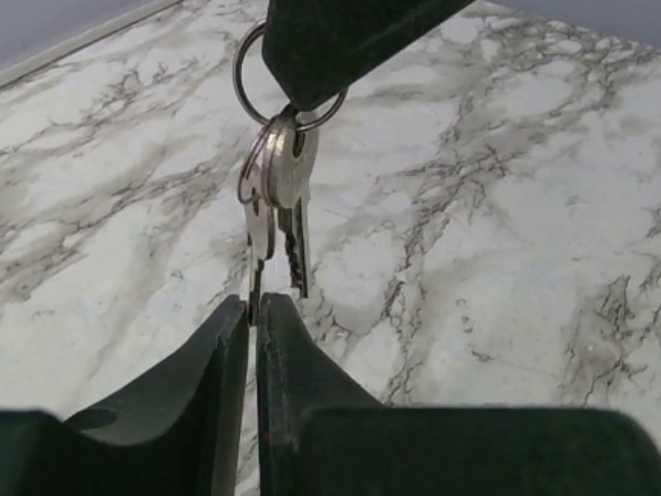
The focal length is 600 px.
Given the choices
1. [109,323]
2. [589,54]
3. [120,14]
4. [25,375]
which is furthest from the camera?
[120,14]

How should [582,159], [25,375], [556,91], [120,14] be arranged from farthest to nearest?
1. [120,14]
2. [556,91]
3. [582,159]
4. [25,375]

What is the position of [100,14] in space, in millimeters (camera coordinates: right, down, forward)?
(-242, -245, 605)

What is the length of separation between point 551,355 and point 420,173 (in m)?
0.159

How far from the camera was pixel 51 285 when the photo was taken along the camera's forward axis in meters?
0.347

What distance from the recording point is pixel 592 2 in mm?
597

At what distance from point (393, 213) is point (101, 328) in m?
0.195

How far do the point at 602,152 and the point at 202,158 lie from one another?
0.291m

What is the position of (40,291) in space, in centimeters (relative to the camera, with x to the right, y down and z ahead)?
(-17.2, 2.6, 34.4)

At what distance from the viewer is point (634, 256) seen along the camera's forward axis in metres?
0.375

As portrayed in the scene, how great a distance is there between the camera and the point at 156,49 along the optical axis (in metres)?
0.551

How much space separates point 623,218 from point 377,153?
0.168 metres

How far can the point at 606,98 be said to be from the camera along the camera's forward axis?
0.498 meters

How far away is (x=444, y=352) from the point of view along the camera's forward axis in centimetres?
32.3

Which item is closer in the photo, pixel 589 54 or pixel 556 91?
pixel 556 91

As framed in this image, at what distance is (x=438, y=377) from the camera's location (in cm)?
31.2

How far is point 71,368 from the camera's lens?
308mm

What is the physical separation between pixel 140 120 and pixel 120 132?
2.1cm

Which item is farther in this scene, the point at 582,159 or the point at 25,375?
the point at 582,159

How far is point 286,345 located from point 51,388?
24.3 centimetres

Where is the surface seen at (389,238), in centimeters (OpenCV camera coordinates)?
(3.6, -0.6, 38.2)

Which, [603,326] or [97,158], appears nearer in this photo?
[603,326]

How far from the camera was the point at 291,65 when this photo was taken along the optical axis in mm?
93
